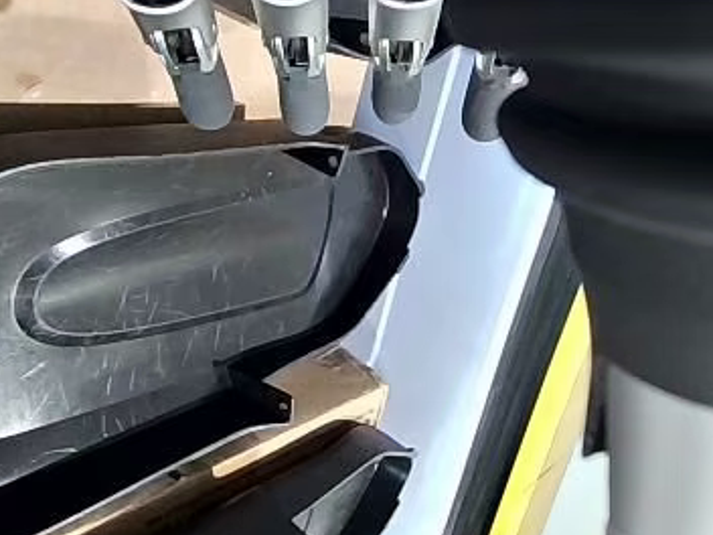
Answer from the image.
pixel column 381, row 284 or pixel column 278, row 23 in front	pixel column 278, row 23
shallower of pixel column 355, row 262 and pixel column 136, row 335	pixel column 136, row 335
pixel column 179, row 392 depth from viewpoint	336 millimetres
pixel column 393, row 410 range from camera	472 millimetres
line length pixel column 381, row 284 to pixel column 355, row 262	24 millimetres
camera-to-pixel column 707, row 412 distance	61 millimetres
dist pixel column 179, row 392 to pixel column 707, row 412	308 millimetres
